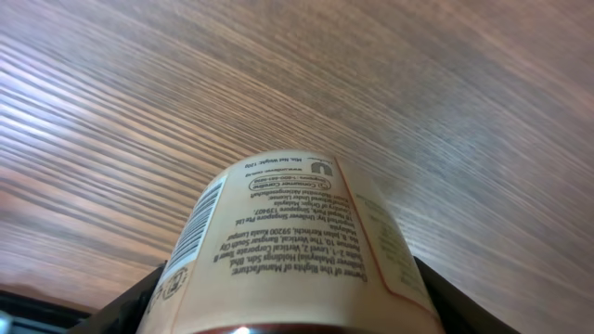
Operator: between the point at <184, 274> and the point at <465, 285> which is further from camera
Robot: The point at <465, 285>
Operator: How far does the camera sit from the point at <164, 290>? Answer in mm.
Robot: 64 mm
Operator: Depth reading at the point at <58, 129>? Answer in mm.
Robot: 204 mm
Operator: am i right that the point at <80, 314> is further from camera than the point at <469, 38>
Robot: Yes
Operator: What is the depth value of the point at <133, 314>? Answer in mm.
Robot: 62 mm
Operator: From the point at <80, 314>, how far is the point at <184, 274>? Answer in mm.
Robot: 307 mm
